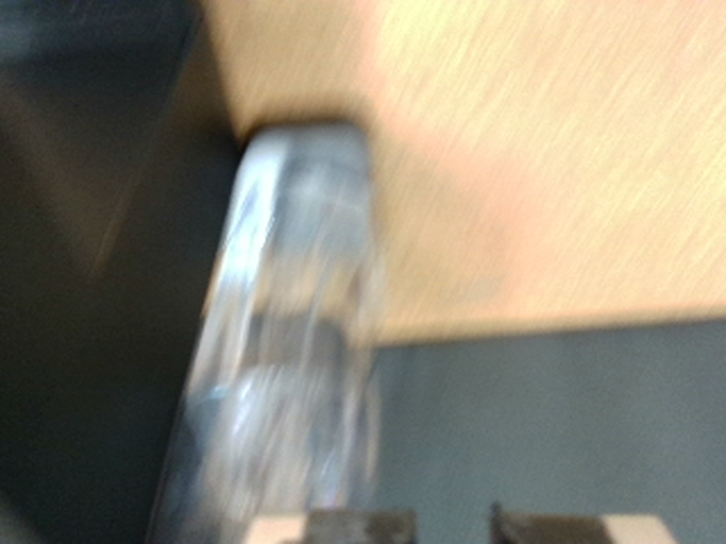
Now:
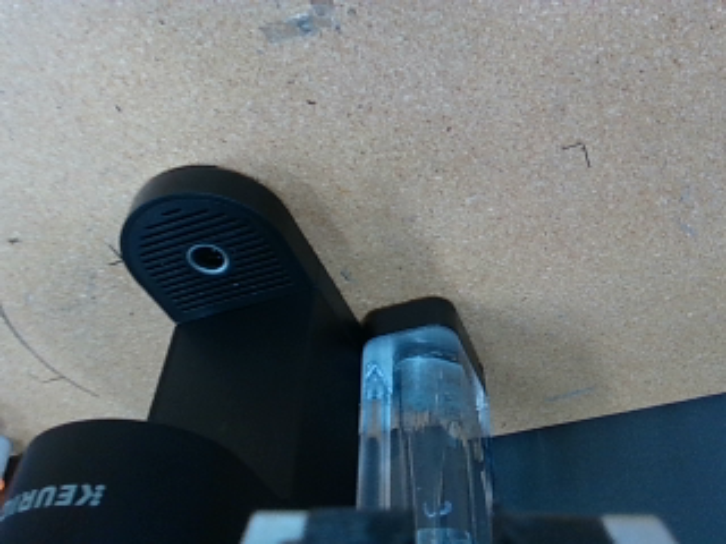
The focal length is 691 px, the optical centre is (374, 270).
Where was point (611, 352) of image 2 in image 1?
[532, 239]
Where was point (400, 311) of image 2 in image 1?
[296, 126]
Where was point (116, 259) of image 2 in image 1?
out of view
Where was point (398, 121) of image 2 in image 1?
out of view
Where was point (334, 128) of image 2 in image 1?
out of view
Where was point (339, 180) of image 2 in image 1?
out of view
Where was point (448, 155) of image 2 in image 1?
out of view
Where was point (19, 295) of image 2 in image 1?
out of view
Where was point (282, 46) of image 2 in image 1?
out of view
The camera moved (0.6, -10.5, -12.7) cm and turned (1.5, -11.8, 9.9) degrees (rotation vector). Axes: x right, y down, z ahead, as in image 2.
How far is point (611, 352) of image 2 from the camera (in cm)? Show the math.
In image 1: (532, 239)
Lens distortion: small
Corrected for the turn = (532, 239) rotated by (-1.5, 11.8, -9.9) degrees = (684, 214)
Parallax in y = 214 − 352 = -138 px
Pixels from centre = 214 − 270 = -56 px
Depth = (focal length × move down − pixels from centre × move ahead) ÷ parallax = (691 × (-10.5) − (-56) × (-12.7)) ÷ (-138) = (-7255.5 − 711.2) ÷ (-138) = -7966.7 ÷ (-138) = 57.7 cm
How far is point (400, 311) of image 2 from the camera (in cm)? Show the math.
In image 1: (296, 126)
Lens distortion: small
Corrected for the turn = (296, 126) rotated by (-1.5, 11.8, -9.9) degrees = (416, 149)
Parallax in y = 149 − 311 = -162 px
Pixels from centre = 149 − 270 = -121 px
Depth = (focal length × move down − pixels from centre × move ahead) ÷ parallax = (691 × (-10.5) − (-121) × (-12.7)) ÷ (-162) = (-7255.5 − 1536.7) ÷ (-162) = -8792.2 ÷ (-162) = 54.3 cm
